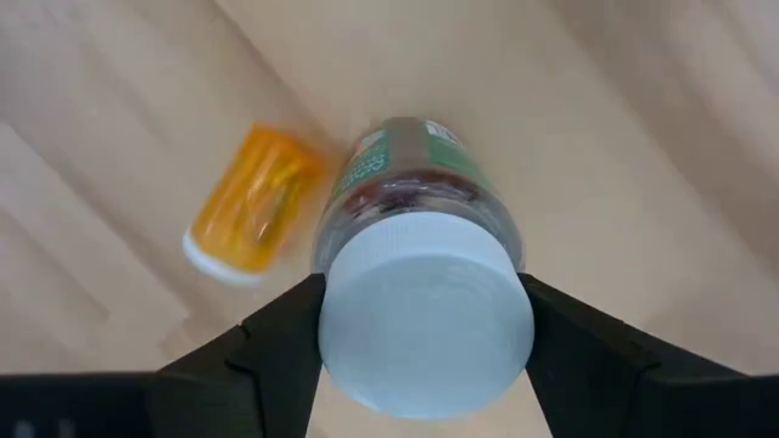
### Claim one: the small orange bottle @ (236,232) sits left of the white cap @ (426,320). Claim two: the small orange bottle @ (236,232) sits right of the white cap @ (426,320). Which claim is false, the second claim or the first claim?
the second claim

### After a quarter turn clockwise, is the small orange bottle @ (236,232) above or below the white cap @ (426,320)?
above

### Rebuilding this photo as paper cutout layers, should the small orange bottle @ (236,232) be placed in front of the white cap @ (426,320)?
no

